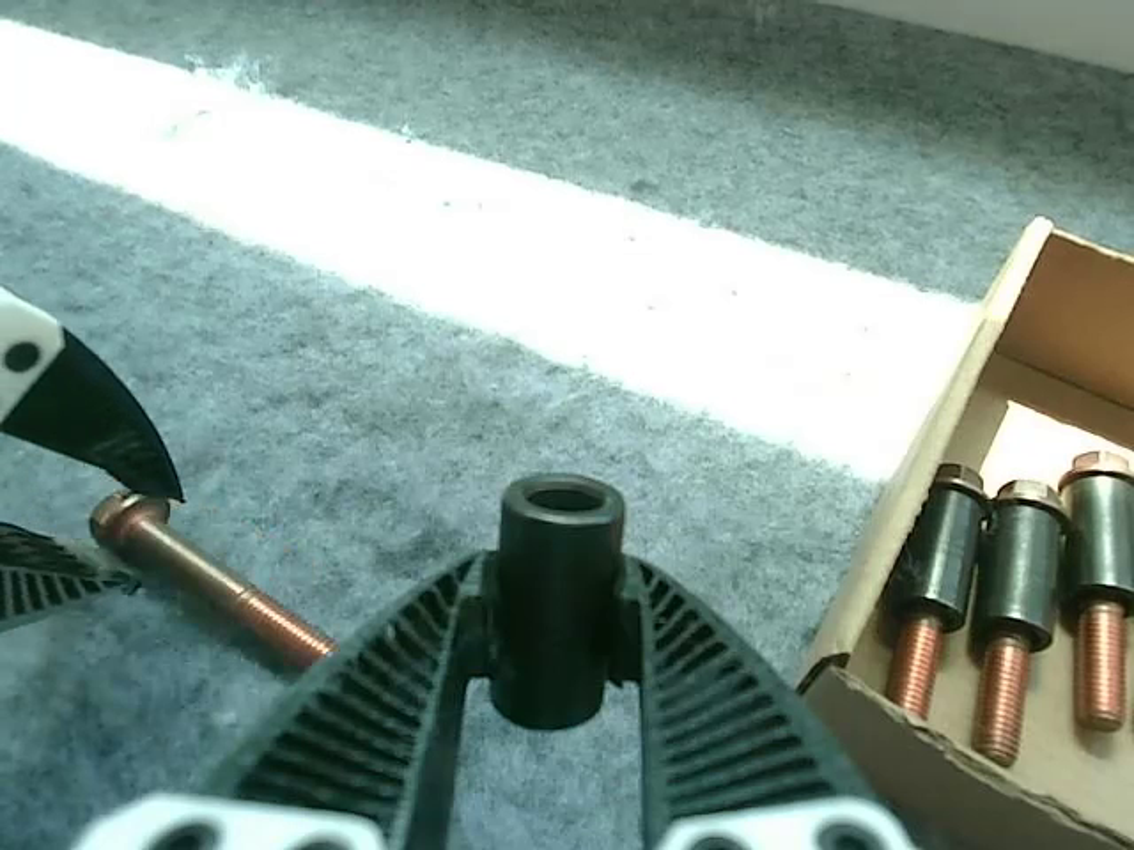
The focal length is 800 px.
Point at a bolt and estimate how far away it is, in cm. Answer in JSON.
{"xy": [1095, 487], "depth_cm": 21.4}
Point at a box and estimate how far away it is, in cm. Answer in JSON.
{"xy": [1037, 394], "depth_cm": 25.4}
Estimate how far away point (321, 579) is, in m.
0.210
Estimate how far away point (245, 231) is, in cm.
28.7
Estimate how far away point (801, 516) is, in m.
0.225
